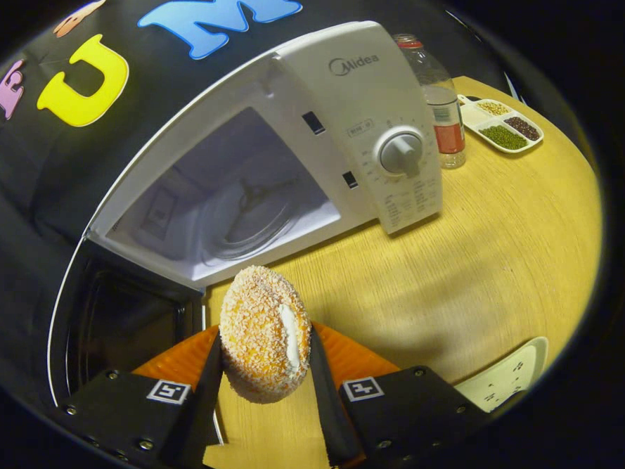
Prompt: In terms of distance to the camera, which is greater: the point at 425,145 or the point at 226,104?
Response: point at 425,145

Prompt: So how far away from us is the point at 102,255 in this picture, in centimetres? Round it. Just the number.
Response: 20

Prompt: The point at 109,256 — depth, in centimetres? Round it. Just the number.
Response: 21

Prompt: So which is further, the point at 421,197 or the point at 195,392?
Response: point at 421,197

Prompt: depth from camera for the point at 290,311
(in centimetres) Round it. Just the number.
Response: 12

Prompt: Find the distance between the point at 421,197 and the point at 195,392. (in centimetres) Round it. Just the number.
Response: 25

